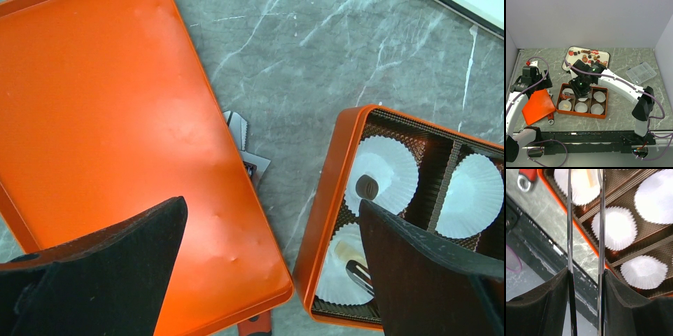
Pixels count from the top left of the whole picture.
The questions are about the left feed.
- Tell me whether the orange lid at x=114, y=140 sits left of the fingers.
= yes
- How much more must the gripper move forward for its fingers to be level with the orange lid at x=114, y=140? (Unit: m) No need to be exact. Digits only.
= 0.11
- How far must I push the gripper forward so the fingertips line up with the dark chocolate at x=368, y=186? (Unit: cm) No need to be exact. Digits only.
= 11
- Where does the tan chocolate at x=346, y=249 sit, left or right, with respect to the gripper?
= right
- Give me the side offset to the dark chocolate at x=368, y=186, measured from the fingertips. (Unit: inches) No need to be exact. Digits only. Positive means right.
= 4
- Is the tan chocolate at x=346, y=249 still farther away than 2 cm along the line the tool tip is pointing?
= yes
